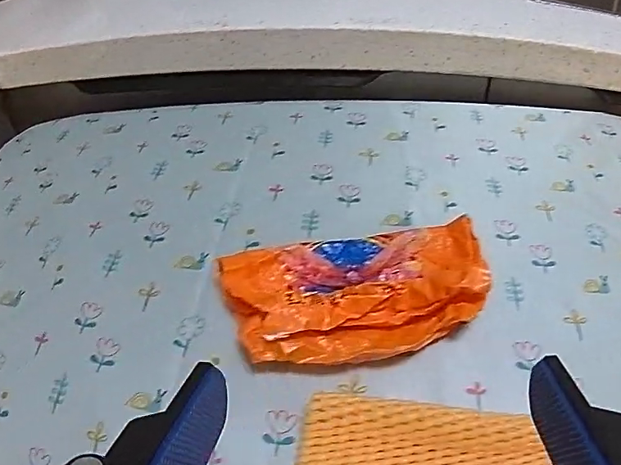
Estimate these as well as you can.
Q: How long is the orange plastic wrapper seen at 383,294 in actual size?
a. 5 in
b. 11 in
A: a
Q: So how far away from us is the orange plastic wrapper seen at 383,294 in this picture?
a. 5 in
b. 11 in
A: b
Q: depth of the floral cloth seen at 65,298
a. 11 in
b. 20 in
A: a
